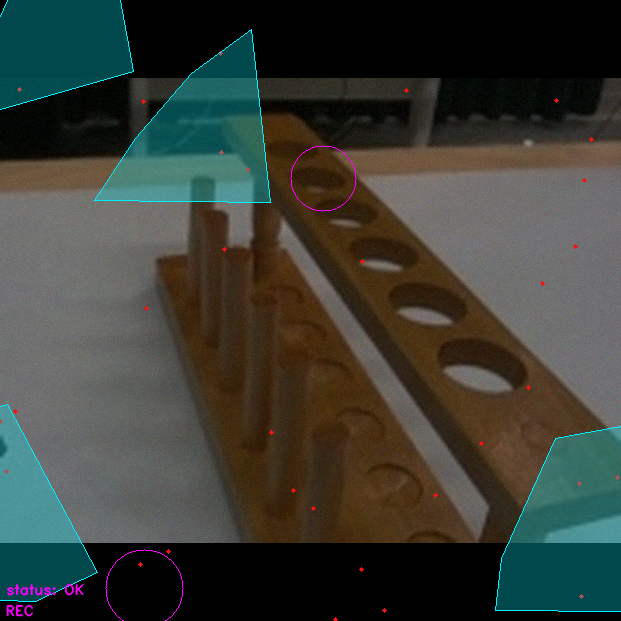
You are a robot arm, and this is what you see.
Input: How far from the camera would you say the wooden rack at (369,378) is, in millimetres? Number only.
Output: 304
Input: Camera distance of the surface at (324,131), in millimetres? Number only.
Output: 2326
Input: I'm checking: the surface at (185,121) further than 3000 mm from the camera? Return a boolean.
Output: False
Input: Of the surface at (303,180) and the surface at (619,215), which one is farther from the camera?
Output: surface at (619,215)
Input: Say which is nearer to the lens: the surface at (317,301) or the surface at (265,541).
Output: surface at (265,541)
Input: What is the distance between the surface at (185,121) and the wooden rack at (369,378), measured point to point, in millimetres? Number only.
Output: 2073
